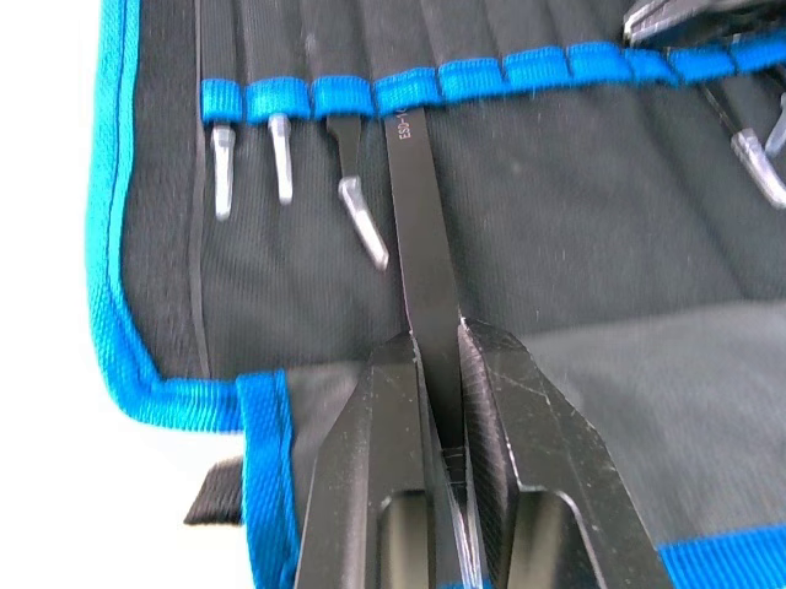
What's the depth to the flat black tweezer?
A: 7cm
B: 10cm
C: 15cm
B: 10cm
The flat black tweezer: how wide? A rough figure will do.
1cm.
